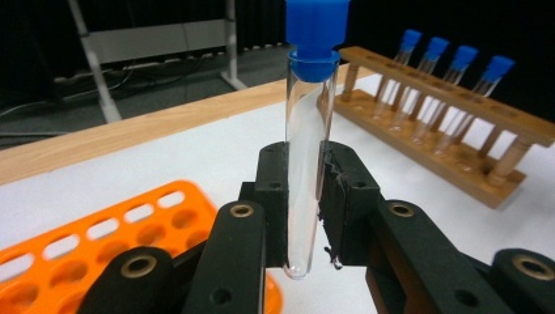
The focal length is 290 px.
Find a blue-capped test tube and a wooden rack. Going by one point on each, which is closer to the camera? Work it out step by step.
Blue-capped test tube: pixel (500, 66), depth: about 25.4 cm
Wooden rack: pixel (484, 175), depth: about 29.9 cm
Compare the depths: 25.4 < 29.9
Answer: blue-capped test tube
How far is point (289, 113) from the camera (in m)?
0.072
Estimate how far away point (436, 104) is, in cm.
44.6
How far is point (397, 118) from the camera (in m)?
0.375
